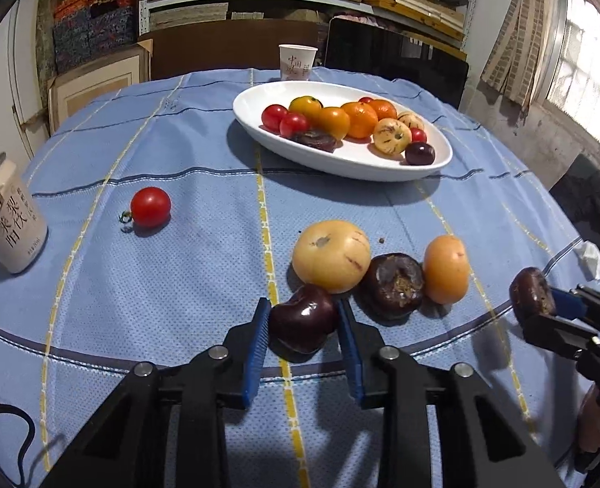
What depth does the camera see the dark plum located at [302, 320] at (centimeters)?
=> 10.6 cm
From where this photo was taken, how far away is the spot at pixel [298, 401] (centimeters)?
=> 10.3 cm
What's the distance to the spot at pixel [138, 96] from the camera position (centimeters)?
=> 35.4 cm
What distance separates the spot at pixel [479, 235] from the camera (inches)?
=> 7.8 in
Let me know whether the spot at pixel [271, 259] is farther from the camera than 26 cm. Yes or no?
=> no
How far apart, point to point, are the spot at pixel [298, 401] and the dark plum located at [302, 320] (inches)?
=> 1.6 in
